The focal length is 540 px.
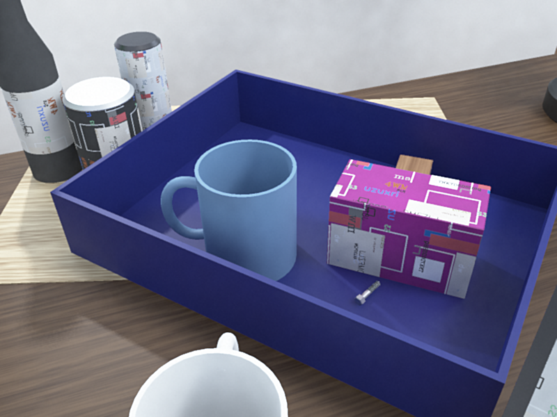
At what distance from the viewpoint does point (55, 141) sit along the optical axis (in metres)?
0.606

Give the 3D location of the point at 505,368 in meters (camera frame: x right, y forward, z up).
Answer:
(0.141, 0.338, -0.100)

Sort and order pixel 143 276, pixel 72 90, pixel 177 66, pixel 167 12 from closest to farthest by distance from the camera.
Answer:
pixel 143 276 < pixel 72 90 < pixel 167 12 < pixel 177 66

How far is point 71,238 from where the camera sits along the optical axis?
523mm

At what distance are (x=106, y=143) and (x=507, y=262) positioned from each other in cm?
42.0

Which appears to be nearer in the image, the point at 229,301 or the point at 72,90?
the point at 229,301

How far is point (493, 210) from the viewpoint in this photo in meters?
0.574

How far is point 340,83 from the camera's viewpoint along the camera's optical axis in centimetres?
119.0

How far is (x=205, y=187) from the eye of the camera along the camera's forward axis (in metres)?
0.442

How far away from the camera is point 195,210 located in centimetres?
58.4

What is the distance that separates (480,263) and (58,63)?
0.801 m

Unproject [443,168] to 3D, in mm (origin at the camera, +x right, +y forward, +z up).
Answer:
(186, 611, 45)

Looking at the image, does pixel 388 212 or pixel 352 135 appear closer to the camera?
pixel 388 212

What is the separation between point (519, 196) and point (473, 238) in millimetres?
182

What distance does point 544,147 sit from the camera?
53.9 cm

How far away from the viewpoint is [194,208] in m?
0.586

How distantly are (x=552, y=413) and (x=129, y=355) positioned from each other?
12.21 inches
